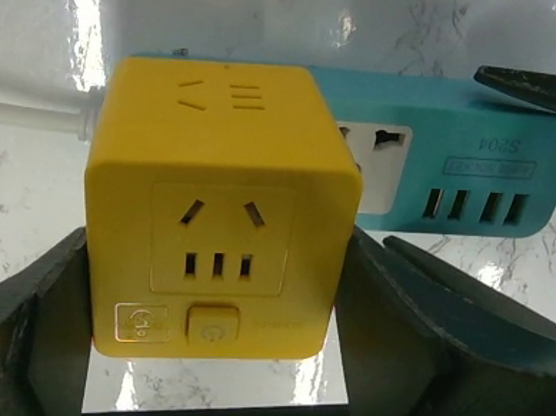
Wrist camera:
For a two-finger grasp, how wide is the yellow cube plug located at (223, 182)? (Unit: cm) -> 5.7
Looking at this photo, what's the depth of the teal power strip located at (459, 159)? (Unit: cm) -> 18.8
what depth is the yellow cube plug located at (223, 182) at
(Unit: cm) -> 11.5
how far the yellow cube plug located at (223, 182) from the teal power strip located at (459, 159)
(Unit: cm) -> 10.8
